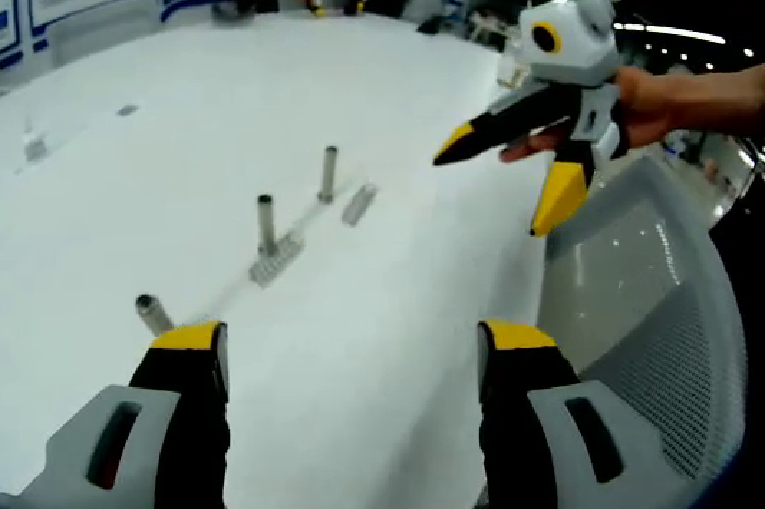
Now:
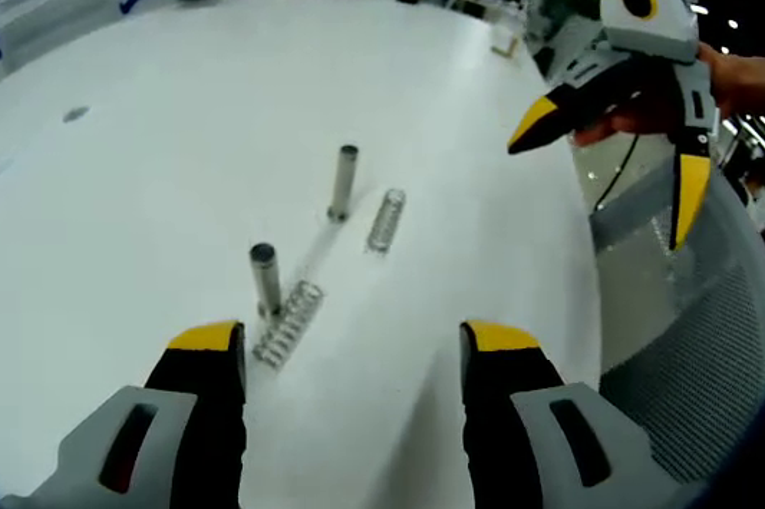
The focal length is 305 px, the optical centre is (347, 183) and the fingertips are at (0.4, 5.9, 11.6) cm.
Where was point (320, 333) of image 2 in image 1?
[297, 268]
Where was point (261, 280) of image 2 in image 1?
[263, 222]
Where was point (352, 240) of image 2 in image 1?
[331, 215]
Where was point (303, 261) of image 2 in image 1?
[293, 224]
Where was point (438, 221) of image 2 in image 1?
[400, 210]
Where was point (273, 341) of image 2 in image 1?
[264, 269]
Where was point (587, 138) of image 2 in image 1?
[511, 155]
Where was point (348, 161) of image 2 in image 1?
[331, 158]
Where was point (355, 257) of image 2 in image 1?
[331, 226]
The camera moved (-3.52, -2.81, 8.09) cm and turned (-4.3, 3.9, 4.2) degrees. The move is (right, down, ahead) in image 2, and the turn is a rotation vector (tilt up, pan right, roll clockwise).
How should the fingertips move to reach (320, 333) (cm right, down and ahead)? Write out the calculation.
Same point in image 1: (297, 268)
Lens distortion: too large to triangulate
Estimated depth ≈ 15.1 cm
Right of the camera ≈ -1.5 cm
Down from the camera ≈ 8.1 cm
Offset = (right, down, depth) - fingertips = (-1.5, 8.1, 15.1) - (0.4, 5.9, 11.6) = (-1.9, 2.2, 3.5) cm
Would the fingertips close on that exact spot? no
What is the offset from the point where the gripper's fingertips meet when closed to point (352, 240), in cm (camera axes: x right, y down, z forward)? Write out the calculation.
Same point in image 1: (331, 215)
Lens distortion: small
Corrected for the turn = (331, 215) rotated by (4.3, -3.9, -4.2) degrees = (312, 194)
Shift in y = 194 - 240 = -46 px
Pixels from centre = 194 - 183 = 11 px
Depth = (focal length * move down - pixels from centre * move ahead) / shift = (305 * (-2.81) - 11 * 8.09) / (-46) = (-857.05 - 88.99) / (-46) = -946.04 / (-46) = 20.6 cm
Right of the camera = (x - centre x) * depth / focal length = (352 - 347) * 20.6 / 305 = 0.3 cm
Down from the camera = (y - centre y) * depth / focal length = (240 - 183) * 20.6 / 305 = 3.8 cm
Offset = (right, down, depth) - fingertips = (0.3, 3.8, 20.6) - (0.4, 5.9, 11.6) = (-0.1, -2.1, 9.0) cm
Would the fingertips close on that exact spot? no
